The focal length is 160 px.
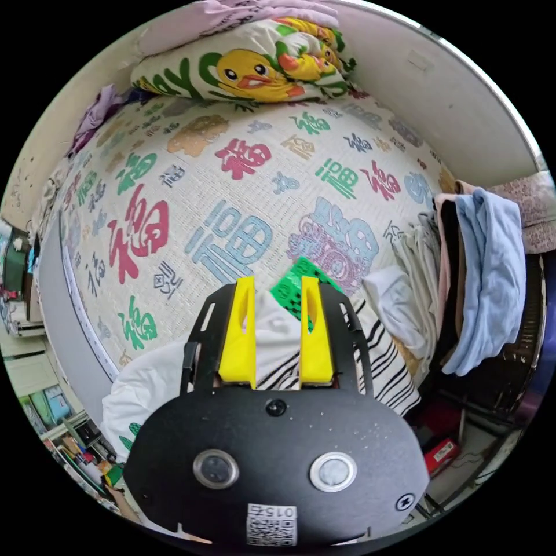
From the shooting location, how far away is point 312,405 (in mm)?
45

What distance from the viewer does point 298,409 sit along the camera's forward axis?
0.145 ft

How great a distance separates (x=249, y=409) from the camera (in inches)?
1.73

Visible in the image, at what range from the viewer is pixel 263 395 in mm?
48

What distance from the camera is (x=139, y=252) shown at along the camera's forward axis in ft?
0.84

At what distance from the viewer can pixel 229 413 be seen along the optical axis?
0.138ft

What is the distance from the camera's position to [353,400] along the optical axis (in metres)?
0.04

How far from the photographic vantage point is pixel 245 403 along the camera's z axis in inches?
1.78

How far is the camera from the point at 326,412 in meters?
0.04
